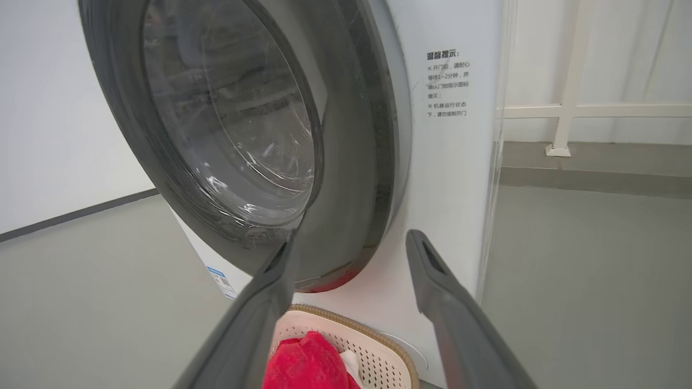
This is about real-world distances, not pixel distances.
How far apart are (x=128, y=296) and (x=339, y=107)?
96.7cm

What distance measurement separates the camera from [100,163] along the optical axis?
1.223 metres

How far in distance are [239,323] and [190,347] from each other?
70.2 centimetres

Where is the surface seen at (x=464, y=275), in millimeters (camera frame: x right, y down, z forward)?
(124, 63, 281)

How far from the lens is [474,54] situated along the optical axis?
0.589 ft

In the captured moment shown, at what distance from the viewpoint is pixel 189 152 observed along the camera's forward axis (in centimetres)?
43.3

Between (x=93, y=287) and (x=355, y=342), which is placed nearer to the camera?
(x=355, y=342)

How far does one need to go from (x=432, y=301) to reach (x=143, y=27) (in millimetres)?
426

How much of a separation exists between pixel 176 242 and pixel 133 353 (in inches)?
19.43

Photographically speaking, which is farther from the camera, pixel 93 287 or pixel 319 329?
pixel 93 287

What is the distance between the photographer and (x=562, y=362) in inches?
17.66

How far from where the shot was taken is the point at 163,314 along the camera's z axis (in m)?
0.732

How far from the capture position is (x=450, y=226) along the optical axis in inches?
10.17

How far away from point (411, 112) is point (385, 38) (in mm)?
58

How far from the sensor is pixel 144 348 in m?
0.641

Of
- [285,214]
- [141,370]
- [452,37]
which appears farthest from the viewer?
[141,370]

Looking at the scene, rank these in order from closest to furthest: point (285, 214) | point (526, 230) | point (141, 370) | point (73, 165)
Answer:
1. point (285, 214)
2. point (141, 370)
3. point (526, 230)
4. point (73, 165)

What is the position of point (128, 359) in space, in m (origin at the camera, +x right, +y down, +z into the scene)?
(-0.521, 0.345, 0.622)

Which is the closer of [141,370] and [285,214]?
[285,214]

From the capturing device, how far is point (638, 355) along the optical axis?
42.9 centimetres

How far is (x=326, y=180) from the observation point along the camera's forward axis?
26.2 centimetres

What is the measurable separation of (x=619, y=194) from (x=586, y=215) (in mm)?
183

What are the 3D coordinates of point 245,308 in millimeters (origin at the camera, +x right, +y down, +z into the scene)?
(-27, 25, 72)
